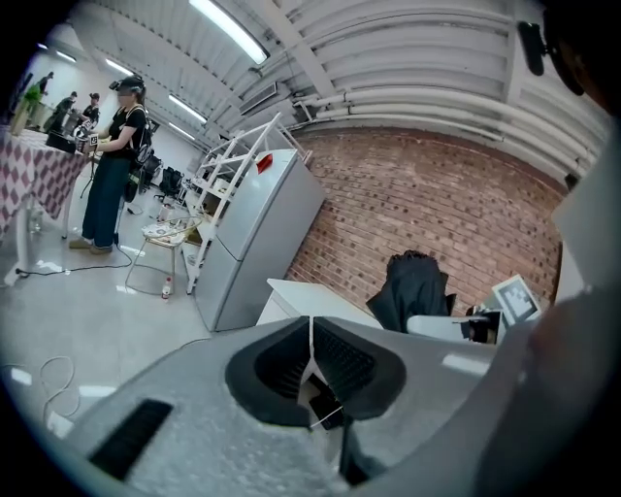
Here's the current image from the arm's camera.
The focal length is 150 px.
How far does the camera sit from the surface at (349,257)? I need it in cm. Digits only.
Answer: 117.5
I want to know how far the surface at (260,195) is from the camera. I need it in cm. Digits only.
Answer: 96.6
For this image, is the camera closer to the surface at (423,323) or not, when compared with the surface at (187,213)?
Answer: yes
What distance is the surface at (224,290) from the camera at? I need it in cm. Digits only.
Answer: 92.9
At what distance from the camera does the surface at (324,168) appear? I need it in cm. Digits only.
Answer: 159.8
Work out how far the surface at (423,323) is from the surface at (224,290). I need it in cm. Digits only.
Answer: 110.7
